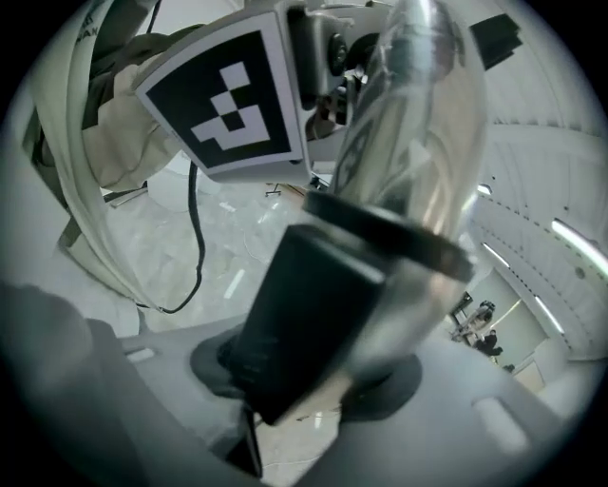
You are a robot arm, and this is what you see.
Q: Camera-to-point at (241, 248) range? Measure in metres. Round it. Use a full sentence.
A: From the lens, the point at (241, 248) is about 1.4m away.
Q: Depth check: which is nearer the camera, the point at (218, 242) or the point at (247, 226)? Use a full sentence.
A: Of the point at (218, 242) and the point at (247, 226), the camera is closer to the point at (218, 242).
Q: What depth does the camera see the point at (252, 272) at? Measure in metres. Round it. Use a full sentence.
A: Measured from the camera, the point at (252, 272) is 1.3m away.
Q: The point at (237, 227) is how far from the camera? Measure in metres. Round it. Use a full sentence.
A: The distance between the lens and the point at (237, 227) is 1.6m.
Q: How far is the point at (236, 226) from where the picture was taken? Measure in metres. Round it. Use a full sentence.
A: The camera is separated from the point at (236, 226) by 1.6m.
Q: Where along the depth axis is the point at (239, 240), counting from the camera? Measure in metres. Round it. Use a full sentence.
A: The distance from the camera to the point at (239, 240) is 1.5m.
